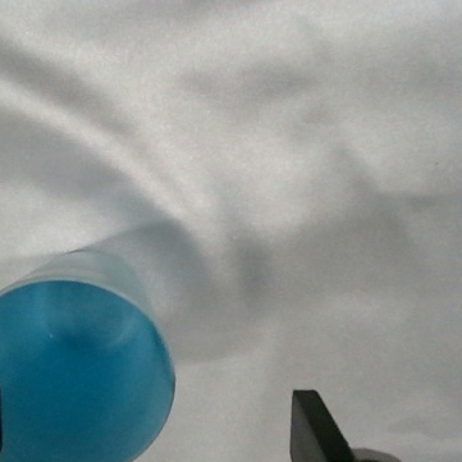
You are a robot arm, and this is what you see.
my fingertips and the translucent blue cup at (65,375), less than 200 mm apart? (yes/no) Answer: Yes.
